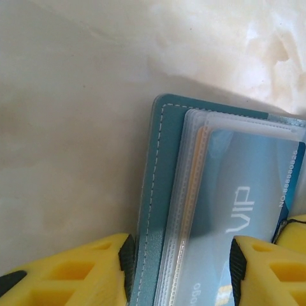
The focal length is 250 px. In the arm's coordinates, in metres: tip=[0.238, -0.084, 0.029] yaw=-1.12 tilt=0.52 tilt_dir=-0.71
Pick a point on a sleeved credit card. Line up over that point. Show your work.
Sleeved credit card: at (248, 185)
Spot straight below the gripper: (180, 244)
Gap right in the picture ~ 0.029 m
Gap up in the picture ~ 0.019 m
Picture right, in the arm's axes = (cos(yaw), sin(yaw)) = (cos(-1.12), sin(-1.12)) = (0.436, -0.900)
Picture up, in the arm's axes = (-sin(yaw), cos(yaw)) = (0.900, 0.436)
Move = gap right * picture right + gap up * picture up = 0.029 * (0.436, -0.900) + 0.019 * (0.900, 0.436) = (0.030, -0.018) m
Goal = tip + move = (0.238, -0.084) + (0.030, -0.018) = (0.268, -0.102) m
Distance to move = sqrt(0.030**2 + (-0.018)**2) = 0.035 m
Lined up before moving (within 0.02 m)? 0.035 >= 0.02, so no
